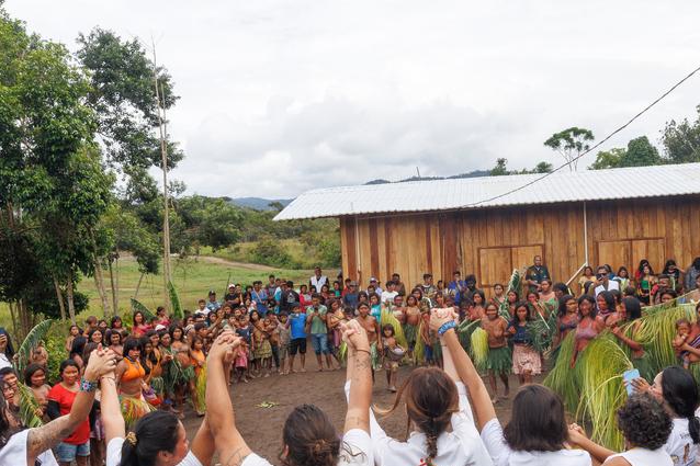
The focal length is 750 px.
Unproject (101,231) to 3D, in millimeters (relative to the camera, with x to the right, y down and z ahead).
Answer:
(-5153, -13, 15560)

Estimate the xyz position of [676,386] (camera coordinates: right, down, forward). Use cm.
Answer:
(170, 80, 384)

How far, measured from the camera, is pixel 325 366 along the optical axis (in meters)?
14.2

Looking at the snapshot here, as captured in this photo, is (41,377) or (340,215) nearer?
(41,377)

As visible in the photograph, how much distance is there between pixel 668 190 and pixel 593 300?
329 inches

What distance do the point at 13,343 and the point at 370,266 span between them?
7798mm

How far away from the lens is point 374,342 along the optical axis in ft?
40.6

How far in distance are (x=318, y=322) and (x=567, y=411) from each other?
24.7ft

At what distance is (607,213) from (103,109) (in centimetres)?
1373

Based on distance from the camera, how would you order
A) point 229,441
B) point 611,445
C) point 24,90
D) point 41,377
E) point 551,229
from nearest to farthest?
point 229,441 → point 611,445 → point 41,377 → point 24,90 → point 551,229

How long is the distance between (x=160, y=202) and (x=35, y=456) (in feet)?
60.8

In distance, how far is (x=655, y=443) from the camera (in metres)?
3.31

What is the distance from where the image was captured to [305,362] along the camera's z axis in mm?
14666

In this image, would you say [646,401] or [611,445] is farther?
[611,445]

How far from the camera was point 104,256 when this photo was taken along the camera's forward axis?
15968 mm

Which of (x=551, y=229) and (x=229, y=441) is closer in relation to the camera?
(x=229, y=441)

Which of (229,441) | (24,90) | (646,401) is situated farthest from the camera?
(24,90)

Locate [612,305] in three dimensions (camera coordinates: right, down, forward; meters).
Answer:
(3.22, 0.89, 9.09)

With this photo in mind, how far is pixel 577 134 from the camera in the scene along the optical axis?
41.1m

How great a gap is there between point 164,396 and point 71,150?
18.9ft

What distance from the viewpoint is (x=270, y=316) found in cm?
1399

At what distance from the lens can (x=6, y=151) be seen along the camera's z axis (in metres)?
13.9

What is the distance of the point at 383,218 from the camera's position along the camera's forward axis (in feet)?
57.4
